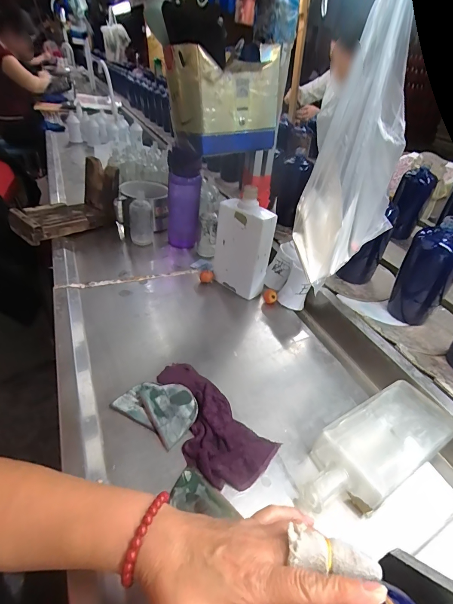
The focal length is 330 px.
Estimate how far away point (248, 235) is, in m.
0.61
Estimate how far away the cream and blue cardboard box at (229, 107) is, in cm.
51.8
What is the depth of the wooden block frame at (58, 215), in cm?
79.6
